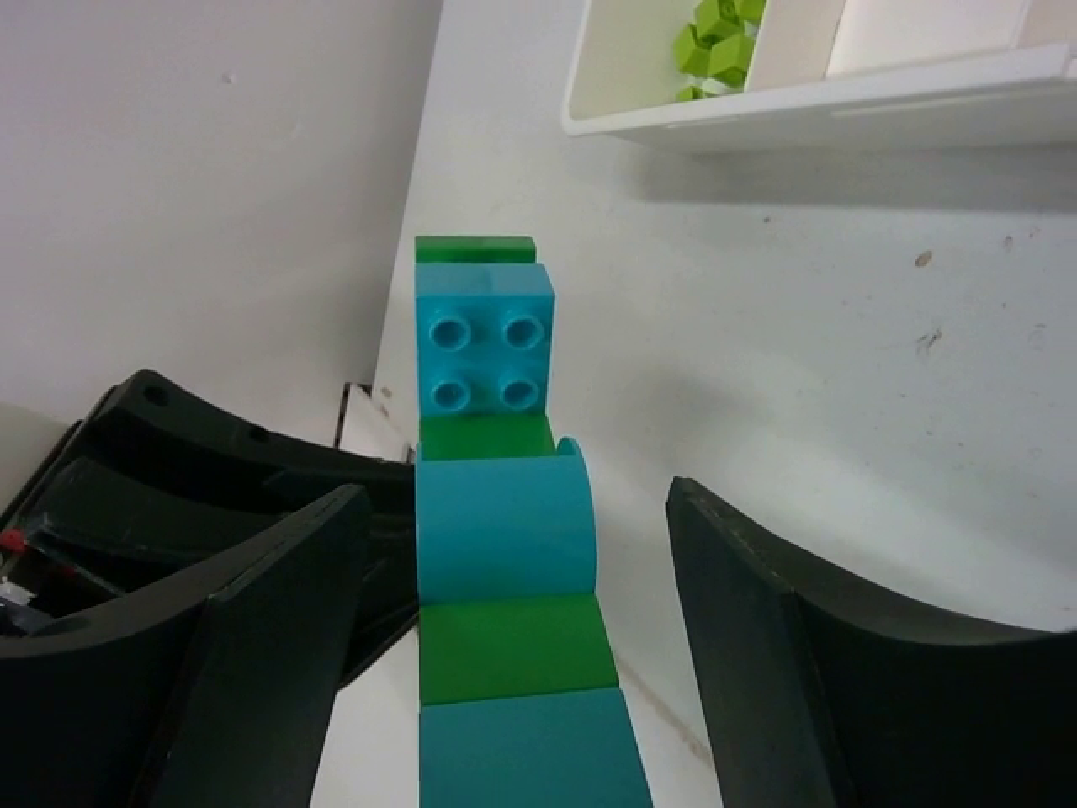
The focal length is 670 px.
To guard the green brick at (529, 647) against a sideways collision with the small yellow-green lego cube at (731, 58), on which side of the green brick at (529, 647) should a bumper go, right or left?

right

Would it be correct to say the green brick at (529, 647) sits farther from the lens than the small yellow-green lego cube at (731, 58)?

no

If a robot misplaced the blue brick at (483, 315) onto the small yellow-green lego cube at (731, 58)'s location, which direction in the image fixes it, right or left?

left

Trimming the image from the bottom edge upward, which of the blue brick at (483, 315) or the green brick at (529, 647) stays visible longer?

the blue brick

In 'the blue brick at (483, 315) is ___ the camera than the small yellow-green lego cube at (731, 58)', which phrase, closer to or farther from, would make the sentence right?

closer to

